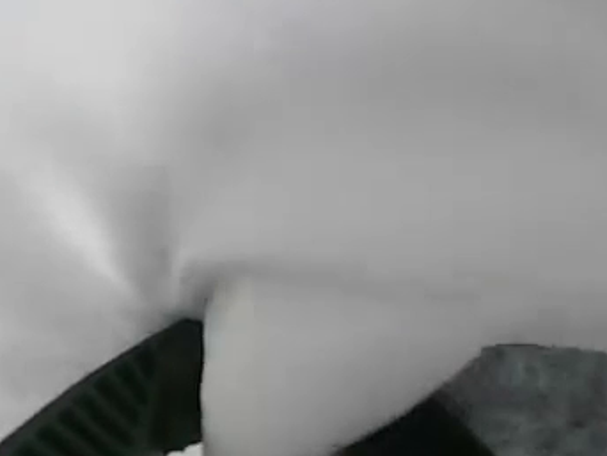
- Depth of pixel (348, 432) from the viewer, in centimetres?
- 11.3 cm
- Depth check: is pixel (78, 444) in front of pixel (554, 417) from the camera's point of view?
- yes
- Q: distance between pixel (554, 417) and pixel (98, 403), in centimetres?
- 6.9 cm
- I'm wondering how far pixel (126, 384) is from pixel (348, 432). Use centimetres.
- 3.2 cm
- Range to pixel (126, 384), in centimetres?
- 11.4 cm
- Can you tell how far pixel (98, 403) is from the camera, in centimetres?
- 10.9 cm
